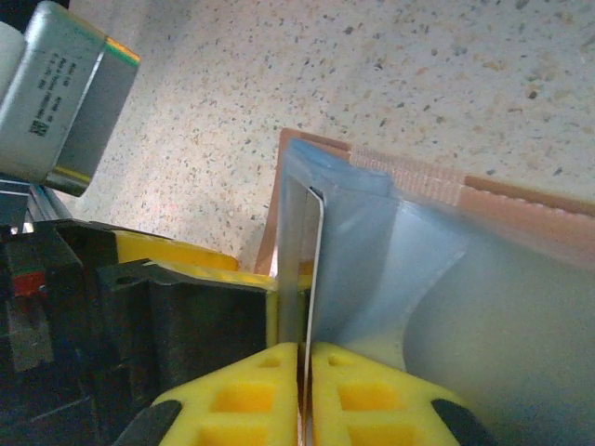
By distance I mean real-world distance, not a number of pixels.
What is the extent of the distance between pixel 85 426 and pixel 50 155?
0.065m

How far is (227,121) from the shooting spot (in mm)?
200

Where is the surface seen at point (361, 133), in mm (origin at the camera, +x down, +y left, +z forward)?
(-35, -23, 136)

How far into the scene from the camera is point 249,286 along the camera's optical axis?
117mm

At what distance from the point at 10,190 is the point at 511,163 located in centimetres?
73.8

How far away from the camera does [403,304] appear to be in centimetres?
9.6

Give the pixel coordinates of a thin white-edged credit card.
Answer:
(314, 269)

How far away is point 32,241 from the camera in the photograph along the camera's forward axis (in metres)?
0.115

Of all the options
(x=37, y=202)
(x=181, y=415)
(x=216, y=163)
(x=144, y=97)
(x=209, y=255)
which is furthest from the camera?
(x=37, y=202)

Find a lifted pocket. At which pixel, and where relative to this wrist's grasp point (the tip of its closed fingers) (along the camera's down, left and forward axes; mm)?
[418, 279], offset (-21, -30, 1)

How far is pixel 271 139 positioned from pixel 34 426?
134mm

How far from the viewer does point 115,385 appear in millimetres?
94

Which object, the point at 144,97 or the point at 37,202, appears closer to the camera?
the point at 144,97

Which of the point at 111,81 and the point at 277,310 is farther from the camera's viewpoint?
the point at 277,310

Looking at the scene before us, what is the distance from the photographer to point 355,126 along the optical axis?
13.8 cm

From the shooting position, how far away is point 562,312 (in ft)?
0.254

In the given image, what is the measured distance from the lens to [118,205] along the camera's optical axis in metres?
0.310

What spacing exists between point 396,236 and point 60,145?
9.0 cm

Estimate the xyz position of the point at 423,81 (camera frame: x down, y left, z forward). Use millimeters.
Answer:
(-48, -41, 119)
